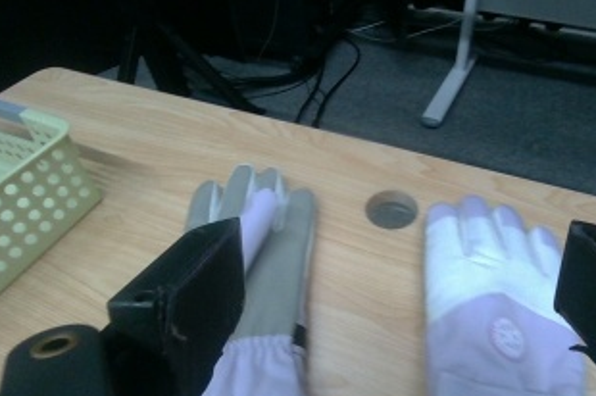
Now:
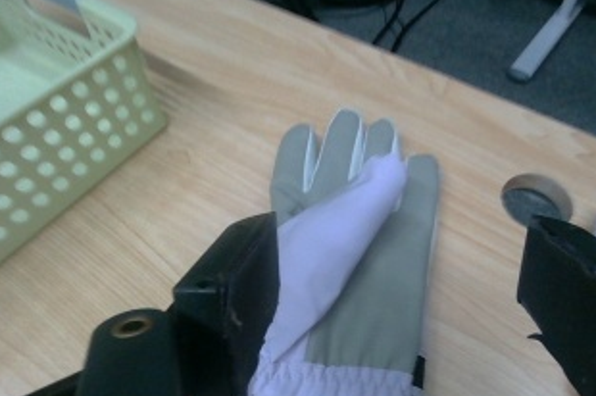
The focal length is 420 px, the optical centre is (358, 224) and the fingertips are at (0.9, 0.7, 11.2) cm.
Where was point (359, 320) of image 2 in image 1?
[252, 307]
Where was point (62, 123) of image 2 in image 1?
[14, 204]
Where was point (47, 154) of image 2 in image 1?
[3, 229]
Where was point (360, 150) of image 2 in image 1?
[252, 192]
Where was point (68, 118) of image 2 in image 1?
[19, 199]
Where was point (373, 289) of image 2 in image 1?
[261, 285]
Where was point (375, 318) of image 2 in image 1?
[263, 304]
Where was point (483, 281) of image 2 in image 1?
[352, 271]
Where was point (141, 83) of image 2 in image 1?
[76, 168]
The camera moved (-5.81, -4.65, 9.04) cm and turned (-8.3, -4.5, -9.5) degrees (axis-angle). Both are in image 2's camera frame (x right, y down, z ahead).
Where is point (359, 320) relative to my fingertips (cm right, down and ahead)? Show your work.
In image 1: (252, 307)
Lens distortion: small
Corrected for the turn = (252, 307) rotated by (8.3, 4.5, 9.5) degrees = (281, 229)
Shift in y = 229 − 320 = -91 px
Pixels from centre = 229 − 224 = 5 px
Depth = (focal length × move down − pixels from centre × move ahead) / shift = (420 × (-4.65) − 5 × 9.04) / (-91) = (-1953 − 45.2) / (-91) = -1998.2 / (-91) = 22.0 cm
Right of the camera = (x − centre x) × depth / focal length = (359 − 358) × 22.0 / 420 = 0.1 cm
Down from the camera = (y − centre y) × depth / focal length = (320 − 224) × 22.0 / 420 = 5.0 cm
Offset = (right, down, depth) − fingertips = (0.1, 5.0, 22.0) − (0.9, 0.7, 11.2) = (-0.8, 4.3, 10.8) cm
Between the fingers? no
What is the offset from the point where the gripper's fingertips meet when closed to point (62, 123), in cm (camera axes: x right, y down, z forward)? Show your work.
In image 1: (14, 204)
Lens distortion: small
Corrected for the turn = (14, 204) rotated by (8.3, 4.5, 9.5) degrees = (70, 93)
Shift in y = 93 − 123 = -30 px
Pixels from centre = 93 − 224 = -131 px
Depth = (focal length × move down − pixels from centre × move ahead) / shift = (420 × (-4.65) − (-131) × 9.04) / (-30) = (-1953 − (-1184.24)) / (-30) = -768.76 / (-30) = 25.6 cm
Right of the camera ≈ -18.3 cm
Down from the camera ≈ -6.2 cm
Offset = (right, down, depth) − fingertips = (-18.3, -6.2, 25.6) − (0.9, 0.7, 11.2) = (-19.2, -6.9, 14.4) cm
Between the fingers? no
